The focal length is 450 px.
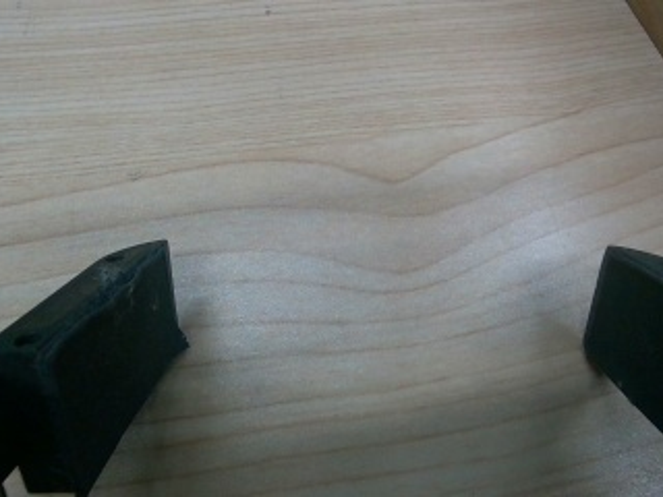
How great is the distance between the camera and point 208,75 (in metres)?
0.135

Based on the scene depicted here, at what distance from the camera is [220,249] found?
112 mm

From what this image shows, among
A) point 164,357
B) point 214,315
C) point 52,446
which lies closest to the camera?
point 52,446

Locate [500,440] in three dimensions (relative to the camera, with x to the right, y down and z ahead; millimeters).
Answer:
(36, 41, 95)

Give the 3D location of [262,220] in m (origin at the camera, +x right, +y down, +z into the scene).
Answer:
(-0.018, -0.007, 0.115)

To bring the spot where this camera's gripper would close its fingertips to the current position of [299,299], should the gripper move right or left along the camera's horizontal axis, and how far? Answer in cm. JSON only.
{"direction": "left", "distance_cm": 1.9}

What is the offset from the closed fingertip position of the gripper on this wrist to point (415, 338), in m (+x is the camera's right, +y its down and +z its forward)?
(0.008, 0.013, -0.010)

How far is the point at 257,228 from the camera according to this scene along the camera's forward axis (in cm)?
11.4

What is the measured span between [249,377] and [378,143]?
0.070 metres

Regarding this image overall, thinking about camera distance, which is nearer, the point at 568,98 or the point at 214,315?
the point at 214,315

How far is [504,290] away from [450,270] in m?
0.014

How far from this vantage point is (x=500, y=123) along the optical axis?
12.7 cm

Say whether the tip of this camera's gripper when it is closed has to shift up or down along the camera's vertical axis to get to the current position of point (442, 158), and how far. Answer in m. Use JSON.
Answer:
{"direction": "up", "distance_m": 0.032}

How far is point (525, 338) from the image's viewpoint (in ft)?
0.337

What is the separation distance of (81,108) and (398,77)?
93mm

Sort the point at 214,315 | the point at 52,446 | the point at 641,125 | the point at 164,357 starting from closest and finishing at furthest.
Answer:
the point at 52,446 < the point at 164,357 < the point at 214,315 < the point at 641,125

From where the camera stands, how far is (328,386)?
0.099 metres

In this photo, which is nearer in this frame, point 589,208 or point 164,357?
point 164,357

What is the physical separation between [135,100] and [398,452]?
0.386 ft

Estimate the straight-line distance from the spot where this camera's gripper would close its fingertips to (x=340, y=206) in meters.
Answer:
0.021

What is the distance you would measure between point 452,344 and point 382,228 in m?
0.033

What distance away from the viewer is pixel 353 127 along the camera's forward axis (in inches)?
4.98

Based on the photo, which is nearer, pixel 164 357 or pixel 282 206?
pixel 164 357

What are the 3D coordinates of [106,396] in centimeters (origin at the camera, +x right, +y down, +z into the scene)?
(-3.4, 2.2, 6.8)

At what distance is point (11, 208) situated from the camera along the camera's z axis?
0.386 feet

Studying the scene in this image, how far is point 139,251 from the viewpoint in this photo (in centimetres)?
8.0

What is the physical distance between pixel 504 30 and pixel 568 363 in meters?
0.104
